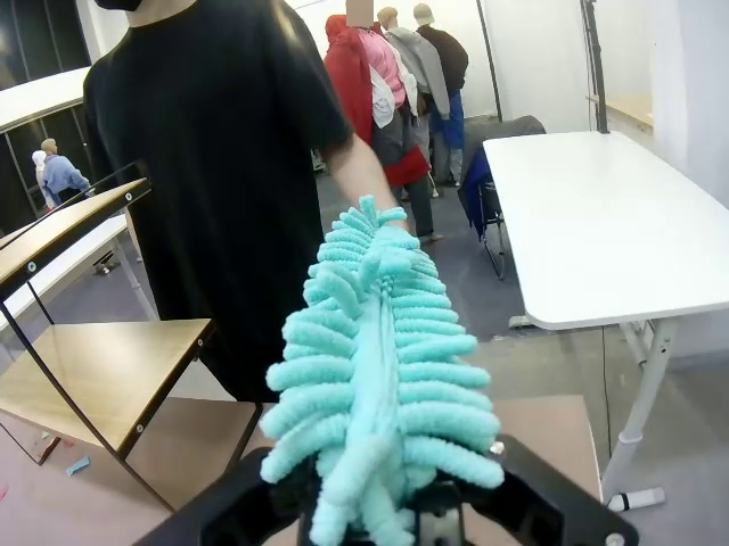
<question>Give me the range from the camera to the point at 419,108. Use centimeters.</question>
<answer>Somewhere near 288.1 cm.</answer>
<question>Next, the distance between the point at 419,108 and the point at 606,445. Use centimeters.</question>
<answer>That's roughly 258.1 cm.</answer>
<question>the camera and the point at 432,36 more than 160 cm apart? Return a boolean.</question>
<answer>true</answer>
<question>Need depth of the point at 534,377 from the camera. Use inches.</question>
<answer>Its depth is about 58.8 in.</answer>
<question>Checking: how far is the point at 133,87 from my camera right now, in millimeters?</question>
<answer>The point at 133,87 sits about 519 mm away.</answer>
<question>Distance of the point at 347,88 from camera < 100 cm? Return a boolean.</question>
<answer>false</answer>
